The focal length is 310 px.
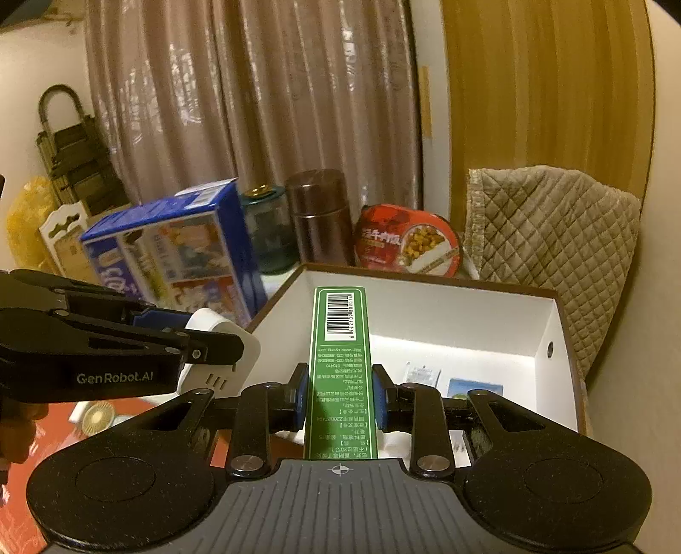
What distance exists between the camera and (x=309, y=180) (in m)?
0.52

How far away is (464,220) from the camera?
59.9cm

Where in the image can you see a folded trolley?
(67,153)

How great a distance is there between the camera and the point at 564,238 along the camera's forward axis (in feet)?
1.68

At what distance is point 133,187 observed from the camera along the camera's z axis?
5.387 ft

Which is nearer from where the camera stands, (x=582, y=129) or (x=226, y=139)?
(x=582, y=129)

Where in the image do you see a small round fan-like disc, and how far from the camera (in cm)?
[98,420], 33.7 cm

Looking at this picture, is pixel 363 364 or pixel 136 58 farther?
pixel 136 58

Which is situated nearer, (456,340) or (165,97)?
(456,340)

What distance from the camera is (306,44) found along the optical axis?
1060 millimetres

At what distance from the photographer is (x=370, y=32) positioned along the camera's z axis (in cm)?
99.9

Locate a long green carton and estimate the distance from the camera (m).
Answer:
(341, 366), 0.130 m

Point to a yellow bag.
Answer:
(25,222)

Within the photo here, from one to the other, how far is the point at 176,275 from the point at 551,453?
0.49 m

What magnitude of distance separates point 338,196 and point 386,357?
0.909ft

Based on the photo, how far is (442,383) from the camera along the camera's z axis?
1.260 feet

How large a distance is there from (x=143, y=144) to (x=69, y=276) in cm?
85.2

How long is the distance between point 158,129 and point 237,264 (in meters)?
1.52

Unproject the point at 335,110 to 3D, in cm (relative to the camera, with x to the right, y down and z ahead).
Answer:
(-1.4, -80.4, 123.2)

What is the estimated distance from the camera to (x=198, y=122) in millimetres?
1342

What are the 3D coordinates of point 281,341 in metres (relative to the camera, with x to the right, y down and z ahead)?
(-0.074, 0.059, 0.404)
